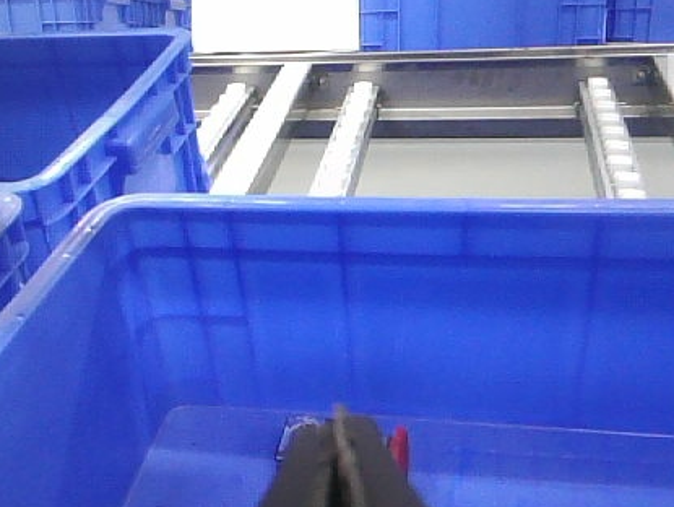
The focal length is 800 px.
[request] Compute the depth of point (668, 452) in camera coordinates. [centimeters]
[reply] Point (668, 452) sits about 48.6 cm away.
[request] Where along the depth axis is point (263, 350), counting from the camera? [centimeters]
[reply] Roughly 51.0 cm from the viewpoint.
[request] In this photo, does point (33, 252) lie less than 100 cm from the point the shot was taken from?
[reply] yes
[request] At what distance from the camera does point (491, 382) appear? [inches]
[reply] About 19.5 in from the camera.
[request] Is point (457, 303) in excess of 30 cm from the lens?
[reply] yes
